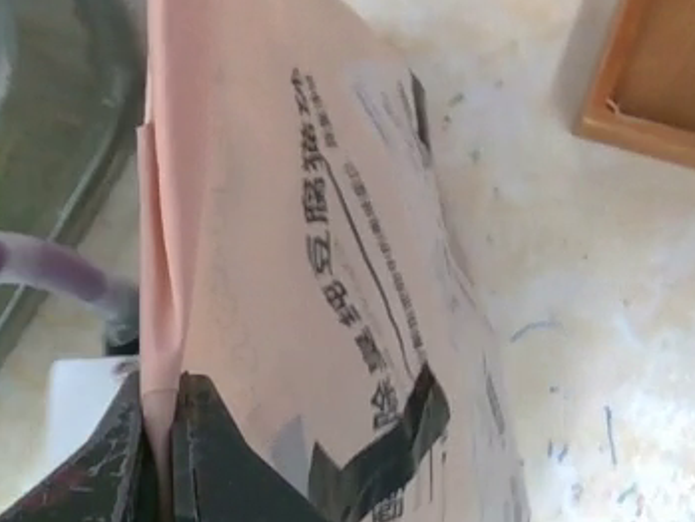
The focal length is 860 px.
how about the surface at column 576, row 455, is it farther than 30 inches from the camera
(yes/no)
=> no
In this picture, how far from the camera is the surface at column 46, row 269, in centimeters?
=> The camera is 19.4 centimeters from the surface at column 46, row 269.
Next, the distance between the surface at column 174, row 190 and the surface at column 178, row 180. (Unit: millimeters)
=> They're about 2 millimeters apart.
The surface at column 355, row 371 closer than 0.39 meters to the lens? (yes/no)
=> yes
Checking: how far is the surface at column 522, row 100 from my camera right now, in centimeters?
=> Around 39.3 centimeters.
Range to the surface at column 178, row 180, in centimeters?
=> I'd say 13.1 centimeters.
